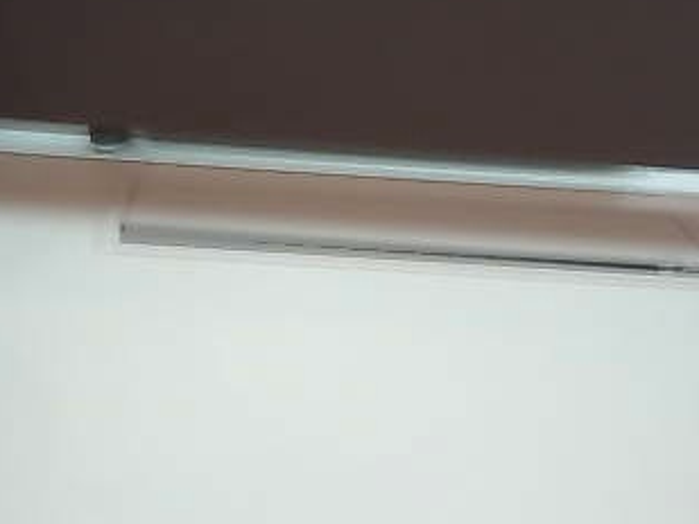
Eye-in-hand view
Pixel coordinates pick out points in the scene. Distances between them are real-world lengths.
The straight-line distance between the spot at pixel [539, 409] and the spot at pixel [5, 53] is 42.7 cm.
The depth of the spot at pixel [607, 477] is 44.8 cm.
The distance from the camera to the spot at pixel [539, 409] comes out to 48.9 cm.
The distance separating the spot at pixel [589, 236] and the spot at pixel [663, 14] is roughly 15.1 cm.
